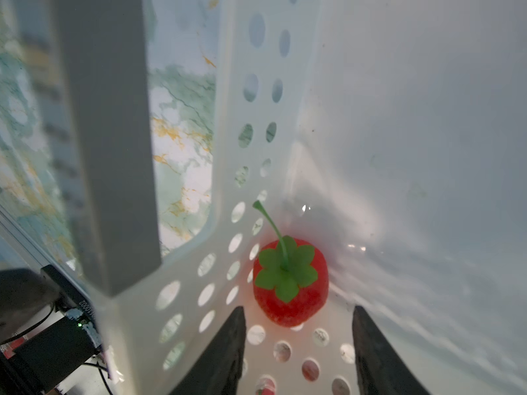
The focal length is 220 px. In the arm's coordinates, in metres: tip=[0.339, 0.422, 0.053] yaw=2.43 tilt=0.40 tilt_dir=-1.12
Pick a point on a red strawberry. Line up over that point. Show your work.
Red strawberry: pixel (294, 287)
Spot straight below the gripper: (301, 294)
Offset right in the picture ≈ -0.004 m
Offset up in the picture ≈ 0.003 m
Picture right, in the arm's axes = (cos(yaw), sin(yaw)) = (cos(2.43), sin(2.43)) = (-0.757, 0.653)
Picture up, in the arm's axes = (-sin(yaw), cos(yaw)) = (-0.653, -0.757)
Move = offset right × picture right + offset up × picture up = -0.004 × (-0.757, 0.653) + 0.003 × (-0.653, -0.757) = (0.001, -0.005) m
New position = tip + move = (0.339, 0.422) + (0.001, -0.005) = (0.340, 0.417) m
Distance to move = √(0.001² + (-0.005)²) = 0.005 m
Already lined up (within 0.02 m)? 0.005 < 0.02, so yes
